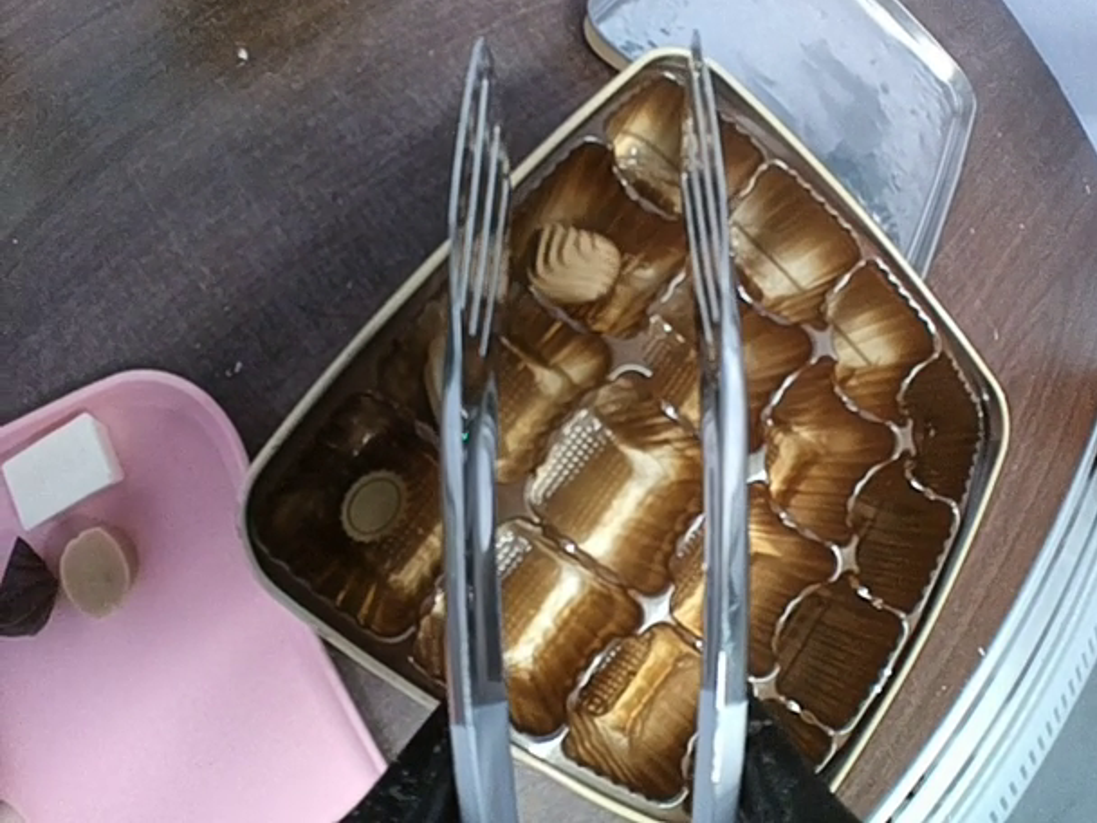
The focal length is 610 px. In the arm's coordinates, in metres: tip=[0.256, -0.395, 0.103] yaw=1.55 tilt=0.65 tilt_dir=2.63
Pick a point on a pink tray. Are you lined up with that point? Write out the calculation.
Pink tray: pixel (190, 706)
Where the gripper would land, going straight down: (523, 642)
Offset right in the image ≈ -0.100 m
Offset up in the image ≈ -0.031 m
Image right, in the arm's axes = (cos(yaw), sin(yaw)) = (cos(1.55), sin(1.55)) = (0.021, 1.000)
Image up, in the arm's axes = (-sin(yaw), cos(yaw)) = (-1.000, 0.021)
Move = offset right × image right + offset up × image up = -0.100 × (0.021, 1.000) + (-0.031) × (-1.000, 0.021) = (0.029, -0.101) m
Goal = tip + move = (0.256, -0.395) + (0.029, -0.101) = (0.285, -0.496) m
Distance to move = √(0.029² + (-0.101)²) = 0.105 m
Lined up (within 0.02 m)? 0.105 ≥ 0.02, so no
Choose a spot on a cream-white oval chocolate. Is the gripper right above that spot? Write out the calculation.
Cream-white oval chocolate: pixel (574, 268)
Where the gripper would land, going straight down: (523, 642)
Offset right in the image ≈ 0.011 m
Offset up in the image ≈ 0.098 m
Image right, in the arm's axes = (cos(yaw), sin(yaw)) = (cos(1.55), sin(1.55)) = (0.021, 1.000)
Image up, in the arm's axes = (-sin(yaw), cos(yaw)) = (-1.000, 0.021)
Move = offset right × image right + offset up × image up = 0.011 × (0.021, 1.000) + 0.098 × (-1.000, 0.021) = (-0.098, 0.013) m
Goal = tip + move = (0.256, -0.395) + (-0.098, 0.013) = (0.158, -0.382) m
Distance to move = √((-0.098)² + 0.013²) = 0.099 m
Lined up (within 0.02 m)? 0.099 ≥ 0.02, so no
